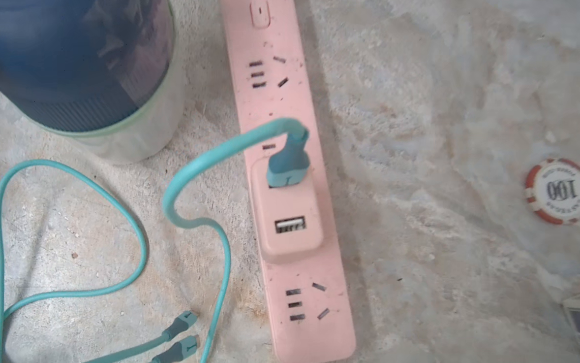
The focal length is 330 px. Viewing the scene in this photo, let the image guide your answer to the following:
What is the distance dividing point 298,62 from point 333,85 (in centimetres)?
4.2

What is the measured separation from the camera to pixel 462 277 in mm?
227

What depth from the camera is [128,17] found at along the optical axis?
0.407ft

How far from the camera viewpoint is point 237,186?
218 millimetres

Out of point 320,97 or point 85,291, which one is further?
point 320,97

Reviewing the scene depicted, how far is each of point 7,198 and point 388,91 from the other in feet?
0.877

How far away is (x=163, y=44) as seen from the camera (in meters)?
0.151

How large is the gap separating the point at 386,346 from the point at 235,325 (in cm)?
9.4

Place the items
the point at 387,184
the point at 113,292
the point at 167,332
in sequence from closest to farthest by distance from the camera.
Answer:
the point at 167,332
the point at 113,292
the point at 387,184

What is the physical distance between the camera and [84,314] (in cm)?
18.2

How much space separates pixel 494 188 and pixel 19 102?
0.276 metres

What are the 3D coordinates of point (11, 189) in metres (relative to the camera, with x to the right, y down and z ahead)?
(-0.187, 0.004, 0.193)

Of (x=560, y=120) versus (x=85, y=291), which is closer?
(x=85, y=291)

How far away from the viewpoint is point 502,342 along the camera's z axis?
0.221m

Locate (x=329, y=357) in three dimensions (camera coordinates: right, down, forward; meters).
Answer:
(0.020, 0.089, 0.175)

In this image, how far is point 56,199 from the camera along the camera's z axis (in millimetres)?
197

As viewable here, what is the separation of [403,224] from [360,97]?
86 mm

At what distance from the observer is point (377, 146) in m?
0.242

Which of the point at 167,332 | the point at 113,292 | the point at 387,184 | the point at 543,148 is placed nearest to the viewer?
the point at 167,332

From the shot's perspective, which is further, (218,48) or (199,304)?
(218,48)

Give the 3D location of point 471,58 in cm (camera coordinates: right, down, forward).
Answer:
(12.1, -7.6, 26.9)

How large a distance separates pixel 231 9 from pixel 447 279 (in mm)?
208

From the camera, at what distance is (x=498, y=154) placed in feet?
0.829
